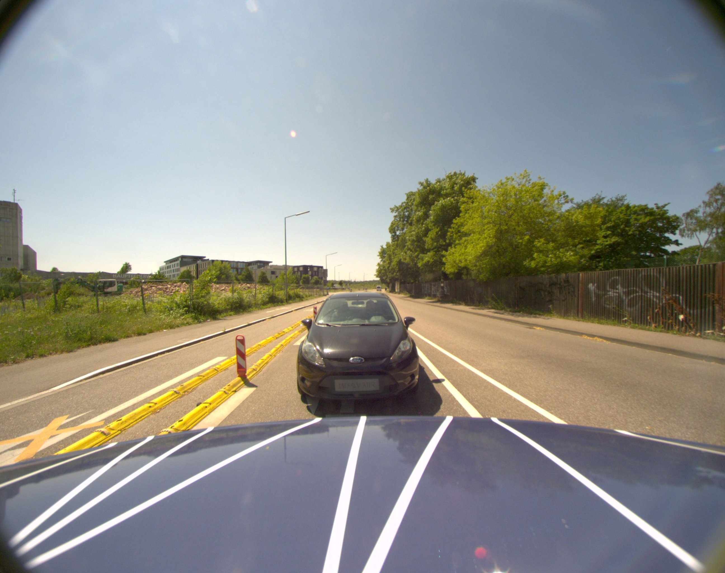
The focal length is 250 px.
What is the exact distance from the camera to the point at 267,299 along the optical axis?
69.3 feet

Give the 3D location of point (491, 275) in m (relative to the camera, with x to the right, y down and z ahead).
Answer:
(8.53, -0.95, 17.02)

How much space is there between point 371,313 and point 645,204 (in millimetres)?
64829

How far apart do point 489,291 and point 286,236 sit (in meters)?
18.2

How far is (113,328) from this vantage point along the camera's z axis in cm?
968

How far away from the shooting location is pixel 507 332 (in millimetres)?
9773

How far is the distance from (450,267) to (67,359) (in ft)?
58.4

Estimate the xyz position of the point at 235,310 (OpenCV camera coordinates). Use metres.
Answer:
(-7.72, 1.30, 15.29)

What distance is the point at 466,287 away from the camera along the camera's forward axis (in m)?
20.9

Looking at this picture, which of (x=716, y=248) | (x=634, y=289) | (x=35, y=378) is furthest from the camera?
(x=716, y=248)

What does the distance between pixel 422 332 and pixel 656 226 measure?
58.0 metres

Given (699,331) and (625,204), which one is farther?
(625,204)

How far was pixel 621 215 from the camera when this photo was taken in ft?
147

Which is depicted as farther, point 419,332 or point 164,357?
point 419,332

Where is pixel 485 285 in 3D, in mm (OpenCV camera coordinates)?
(8677, -256, 18159)

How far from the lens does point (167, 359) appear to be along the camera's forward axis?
6420 millimetres

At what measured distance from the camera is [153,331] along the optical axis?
30.1 feet

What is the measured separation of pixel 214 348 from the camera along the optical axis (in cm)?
739

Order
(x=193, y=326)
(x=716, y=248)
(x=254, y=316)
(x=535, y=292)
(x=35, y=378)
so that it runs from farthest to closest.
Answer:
1. (x=716, y=248)
2. (x=254, y=316)
3. (x=535, y=292)
4. (x=193, y=326)
5. (x=35, y=378)

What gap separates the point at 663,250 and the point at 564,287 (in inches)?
2113

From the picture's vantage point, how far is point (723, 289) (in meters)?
6.80

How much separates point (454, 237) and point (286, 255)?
601 inches

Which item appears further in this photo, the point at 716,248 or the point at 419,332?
the point at 716,248
